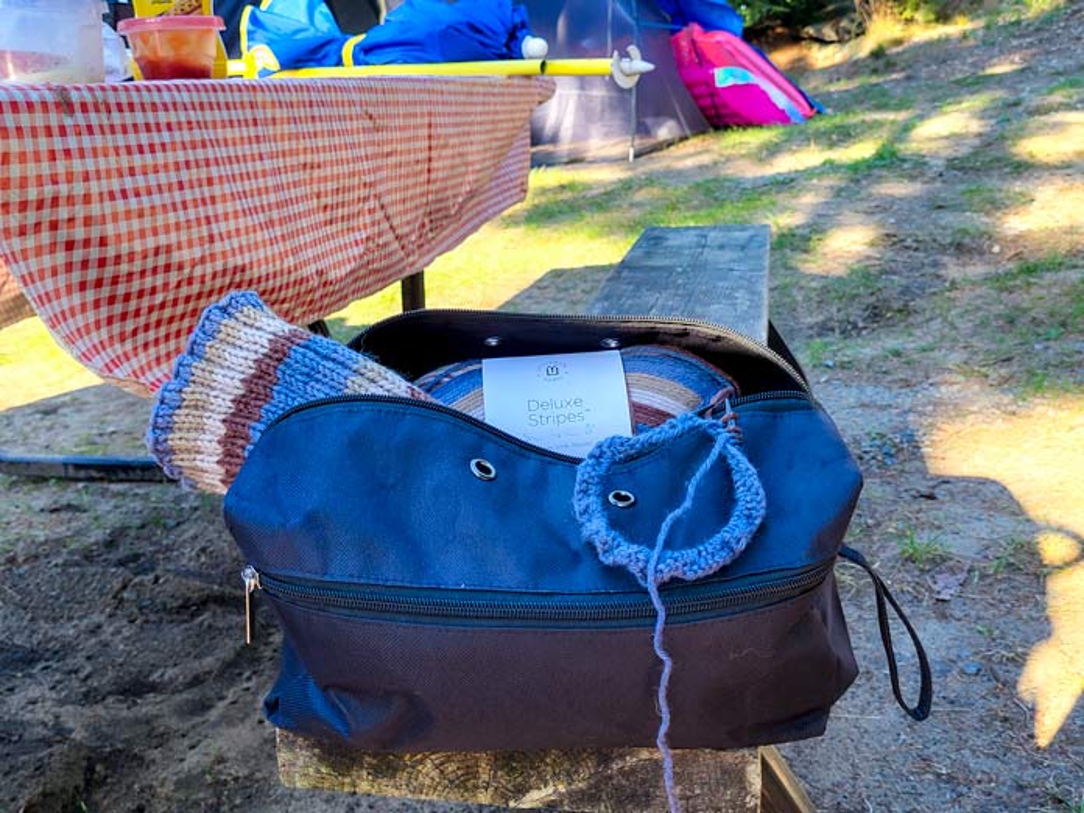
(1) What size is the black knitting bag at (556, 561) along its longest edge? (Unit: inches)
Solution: 11.7 inches
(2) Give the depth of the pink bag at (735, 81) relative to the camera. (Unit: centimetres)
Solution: 363.1 centimetres
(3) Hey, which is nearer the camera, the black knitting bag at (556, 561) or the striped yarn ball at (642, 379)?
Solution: The black knitting bag
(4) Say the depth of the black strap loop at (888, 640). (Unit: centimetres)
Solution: 77.7 centimetres
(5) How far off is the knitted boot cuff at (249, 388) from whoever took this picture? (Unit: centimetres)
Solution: 76.1 centimetres
